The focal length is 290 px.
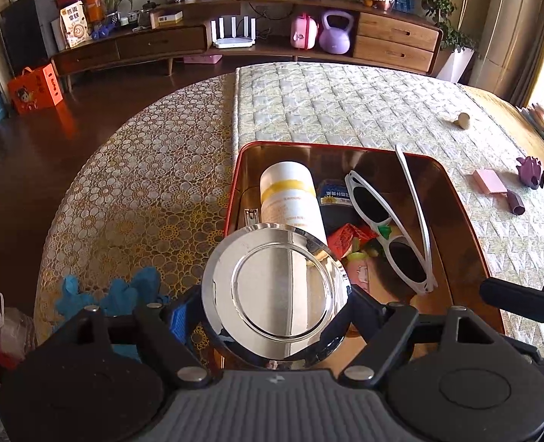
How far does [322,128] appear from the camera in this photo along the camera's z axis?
0.359 meters

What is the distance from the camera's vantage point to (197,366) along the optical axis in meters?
0.063

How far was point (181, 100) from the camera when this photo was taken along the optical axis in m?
0.413

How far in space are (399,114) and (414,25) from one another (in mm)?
1374

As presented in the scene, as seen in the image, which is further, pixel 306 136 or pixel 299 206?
pixel 306 136

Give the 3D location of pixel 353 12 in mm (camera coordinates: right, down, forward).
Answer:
(452, -1169, 1233)

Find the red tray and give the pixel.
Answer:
(466, 227)

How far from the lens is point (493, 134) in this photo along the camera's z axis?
39.9 cm

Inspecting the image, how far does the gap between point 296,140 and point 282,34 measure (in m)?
1.683

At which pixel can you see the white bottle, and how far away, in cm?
[288, 200], 20.8 cm

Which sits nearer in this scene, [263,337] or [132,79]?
[263,337]

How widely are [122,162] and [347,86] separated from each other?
14.78 inches

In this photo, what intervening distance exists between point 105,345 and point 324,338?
3.45 inches

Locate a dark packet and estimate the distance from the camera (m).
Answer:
[334,200], 0.245 m

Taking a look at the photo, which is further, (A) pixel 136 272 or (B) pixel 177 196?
(B) pixel 177 196

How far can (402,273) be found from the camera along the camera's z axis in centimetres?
20.1

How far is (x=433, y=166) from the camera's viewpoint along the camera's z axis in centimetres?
22.9

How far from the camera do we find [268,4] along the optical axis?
1456 millimetres

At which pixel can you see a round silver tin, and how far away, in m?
[279,292], 0.123 m

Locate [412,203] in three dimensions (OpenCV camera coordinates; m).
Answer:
(0.142, -0.018, 0.266)

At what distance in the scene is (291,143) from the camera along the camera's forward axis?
232 millimetres
